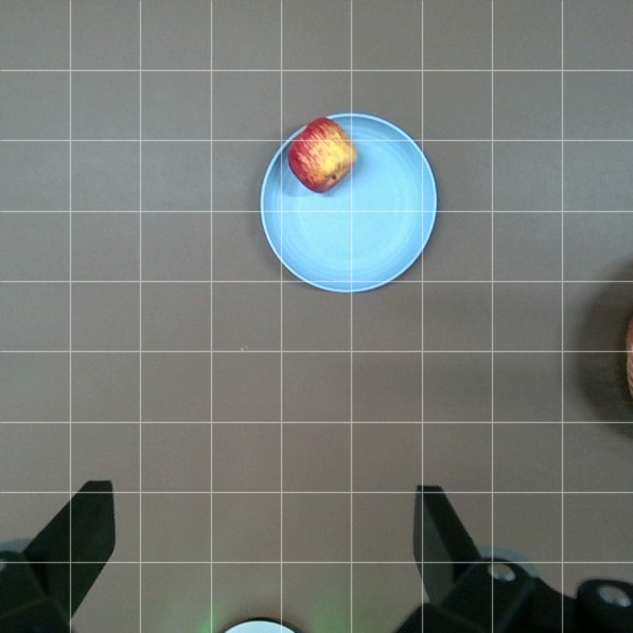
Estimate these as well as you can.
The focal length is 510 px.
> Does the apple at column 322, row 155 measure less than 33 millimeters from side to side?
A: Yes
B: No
B
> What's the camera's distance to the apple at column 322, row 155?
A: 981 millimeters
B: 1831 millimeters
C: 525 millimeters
C
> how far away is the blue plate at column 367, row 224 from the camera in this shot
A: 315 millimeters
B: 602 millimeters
B
